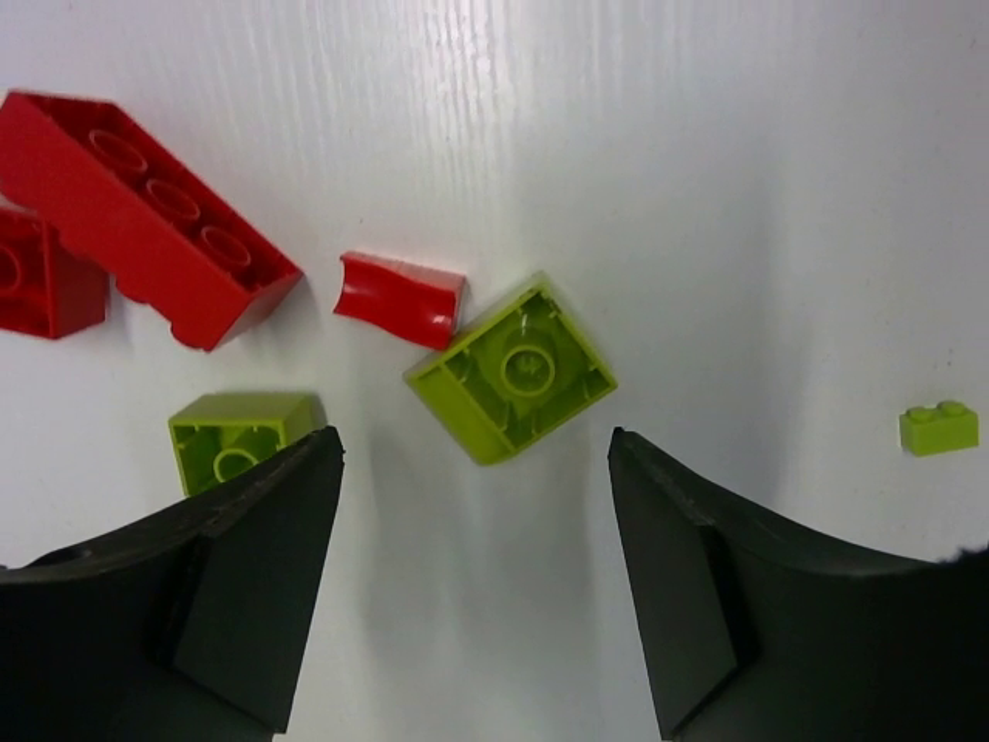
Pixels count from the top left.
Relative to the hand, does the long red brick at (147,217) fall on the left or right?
left

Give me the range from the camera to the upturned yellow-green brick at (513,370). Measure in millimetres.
approx. 150 mm

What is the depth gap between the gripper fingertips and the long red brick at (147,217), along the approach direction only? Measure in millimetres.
approx. 28 mm

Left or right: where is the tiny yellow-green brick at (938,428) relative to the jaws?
right

